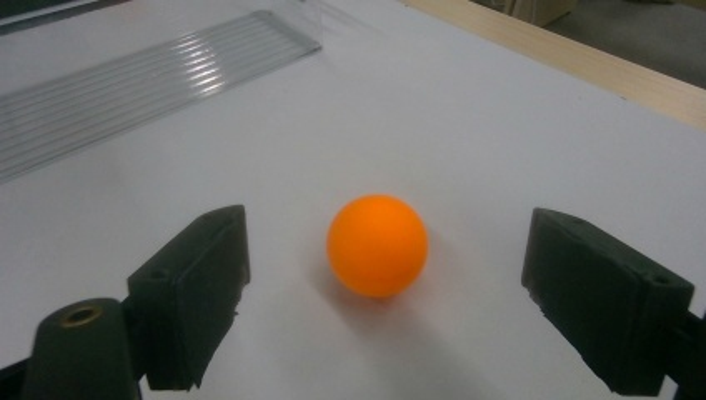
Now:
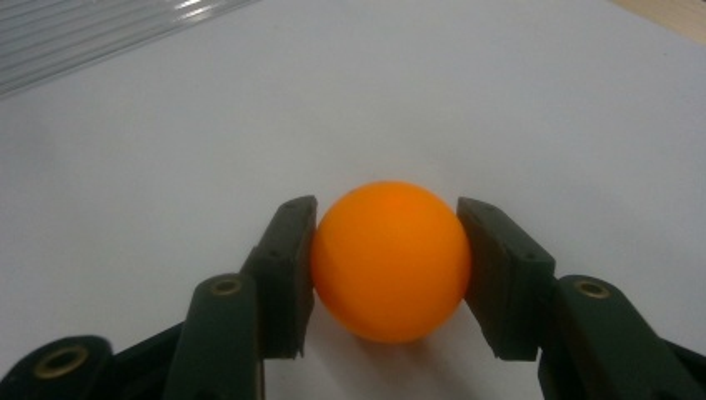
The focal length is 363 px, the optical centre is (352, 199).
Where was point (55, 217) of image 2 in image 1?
[127, 226]
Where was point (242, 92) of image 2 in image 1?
[258, 138]
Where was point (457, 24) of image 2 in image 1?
[419, 84]
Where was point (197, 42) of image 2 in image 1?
[224, 104]
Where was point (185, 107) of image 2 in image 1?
[217, 149]
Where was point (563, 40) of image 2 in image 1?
[499, 93]
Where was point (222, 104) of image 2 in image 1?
[244, 146]
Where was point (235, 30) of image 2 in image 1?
[253, 95]
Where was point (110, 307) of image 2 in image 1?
hidden
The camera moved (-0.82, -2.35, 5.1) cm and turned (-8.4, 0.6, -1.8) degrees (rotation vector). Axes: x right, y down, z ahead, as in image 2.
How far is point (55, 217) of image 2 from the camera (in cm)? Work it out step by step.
Match in image 1: (127, 226)
Lens distortion: small
Without the rotation = (127, 226) rotated by (8.4, -0.6, 1.8) degrees = (122, 165)
Disparity in x = 122 - 55 = 67 px
Pixels from centre = 122 - 352 = -230 px
Depth = (focal length × move right - pixels from centre × move ahead) / disparity = (363 × (-0.82) - (-230) × 5.1) / 67 = (-297.66 - (-1173)) / 67 = 875.34 / 67 = 13.1 cm
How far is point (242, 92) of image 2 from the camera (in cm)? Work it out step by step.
Match in image 1: (258, 138)
Lens distortion: small
Without the rotation = (258, 138) rotated by (8.4, -0.6, 1.8) degrees = (253, 78)
Disparity in y = 78 - 92 = -14 px
Pixels from centre = 78 - 199 = -121 px
Depth = (focal length × move down - pixels from centre × move ahead) / disparity = (363 × (-2.35) - (-121) × 5.1) / (-14) = (-853.05 - (-617.1)) / (-14) = -235.95 / (-14) = 16.9 cm
